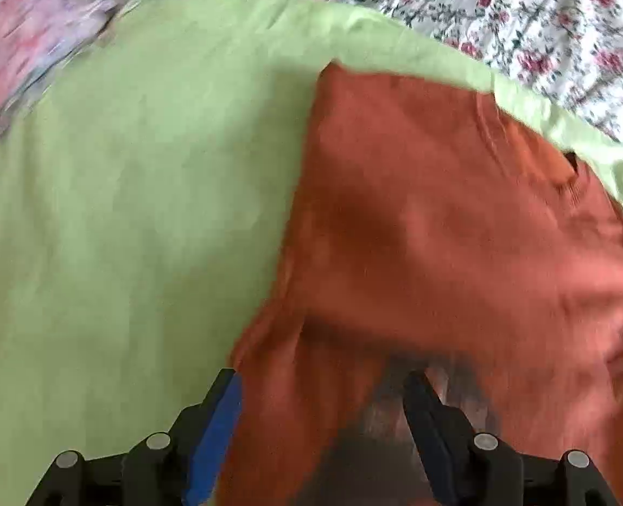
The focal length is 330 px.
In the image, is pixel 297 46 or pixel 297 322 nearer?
pixel 297 322

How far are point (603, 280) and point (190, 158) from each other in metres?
0.376

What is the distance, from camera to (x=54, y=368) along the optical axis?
129 millimetres

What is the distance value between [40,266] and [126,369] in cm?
8.8

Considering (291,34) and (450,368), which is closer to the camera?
(450,368)

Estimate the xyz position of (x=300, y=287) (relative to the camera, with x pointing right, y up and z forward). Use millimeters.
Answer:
(-5, -17, 159)

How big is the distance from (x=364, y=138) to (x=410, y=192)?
0.048 metres

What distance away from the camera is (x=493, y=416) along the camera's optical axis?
0.157 meters

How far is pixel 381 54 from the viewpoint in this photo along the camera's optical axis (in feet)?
0.915

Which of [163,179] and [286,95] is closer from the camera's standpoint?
[163,179]

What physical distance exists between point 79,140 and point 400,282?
0.242m

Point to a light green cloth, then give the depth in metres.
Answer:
[101,207], 0.176 metres

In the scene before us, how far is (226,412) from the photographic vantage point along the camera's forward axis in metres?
0.089

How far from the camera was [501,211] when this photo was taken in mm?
235

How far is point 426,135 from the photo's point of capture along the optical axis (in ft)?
0.800

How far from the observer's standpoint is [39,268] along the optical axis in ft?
0.496

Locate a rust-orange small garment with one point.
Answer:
[438, 229]

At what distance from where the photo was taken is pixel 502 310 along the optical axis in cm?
19.2

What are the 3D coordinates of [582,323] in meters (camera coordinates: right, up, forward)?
(0.225, -0.052, 0.206)
